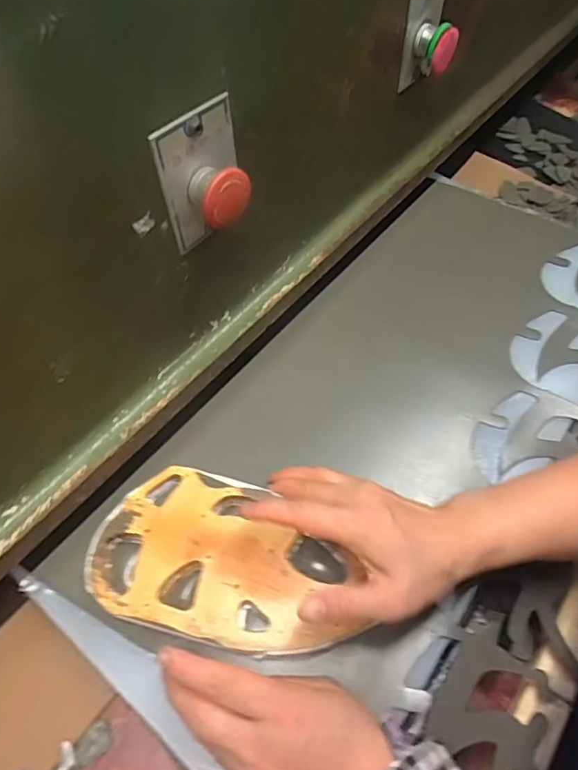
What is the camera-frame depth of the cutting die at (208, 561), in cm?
37.3
